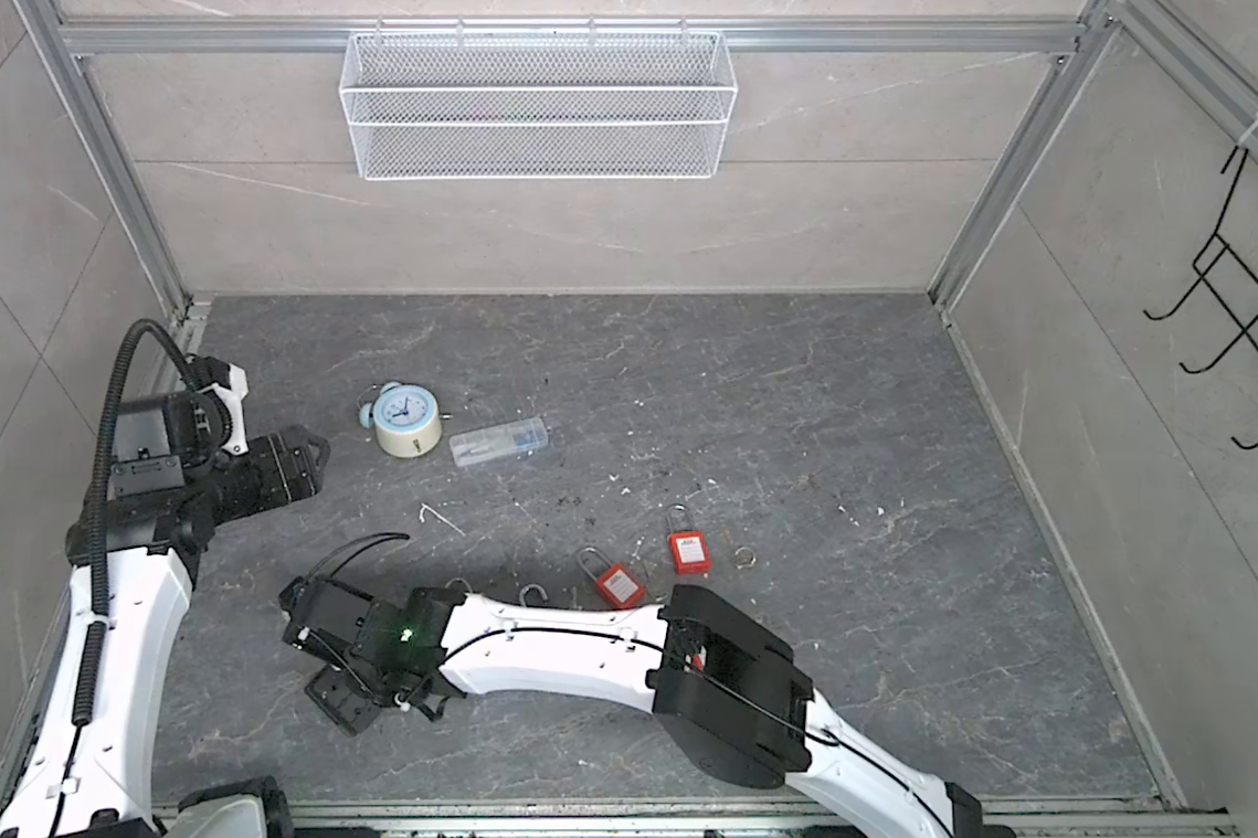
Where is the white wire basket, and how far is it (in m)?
(401, 125), 1.012 m
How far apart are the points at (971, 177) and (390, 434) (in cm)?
86.3
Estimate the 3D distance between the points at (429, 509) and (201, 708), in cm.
32.5
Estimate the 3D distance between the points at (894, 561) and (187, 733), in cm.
81.5
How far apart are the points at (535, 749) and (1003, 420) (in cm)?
81.2
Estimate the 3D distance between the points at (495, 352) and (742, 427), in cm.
36.1
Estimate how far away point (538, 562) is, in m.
0.961
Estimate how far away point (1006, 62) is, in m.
0.987
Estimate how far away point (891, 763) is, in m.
0.620
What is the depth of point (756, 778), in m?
0.542
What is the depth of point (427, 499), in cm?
101.0
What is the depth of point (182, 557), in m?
0.551
